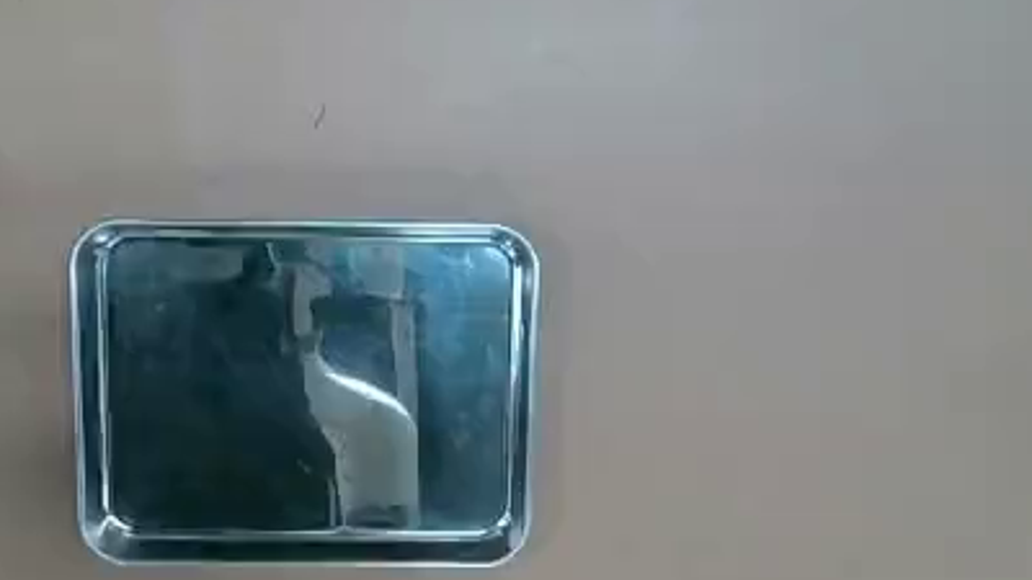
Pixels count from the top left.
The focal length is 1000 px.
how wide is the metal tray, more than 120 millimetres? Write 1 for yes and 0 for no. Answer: 1
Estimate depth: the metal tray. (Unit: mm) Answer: Estimated at 587 millimetres.
